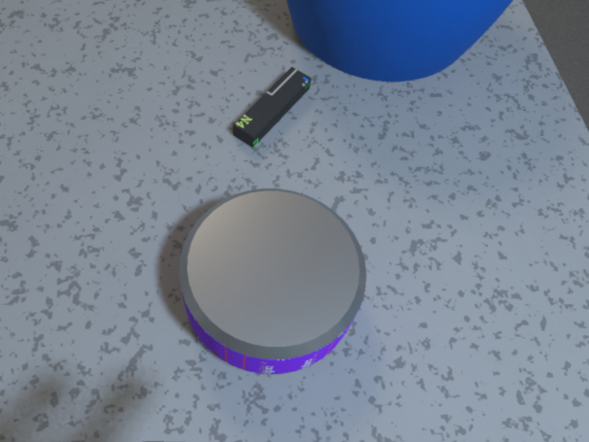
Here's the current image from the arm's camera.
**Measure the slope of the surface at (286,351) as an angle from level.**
44°

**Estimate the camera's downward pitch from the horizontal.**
59°

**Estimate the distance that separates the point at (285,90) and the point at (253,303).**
0.147 m

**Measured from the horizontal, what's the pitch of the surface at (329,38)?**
76°

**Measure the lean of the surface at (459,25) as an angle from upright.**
9°

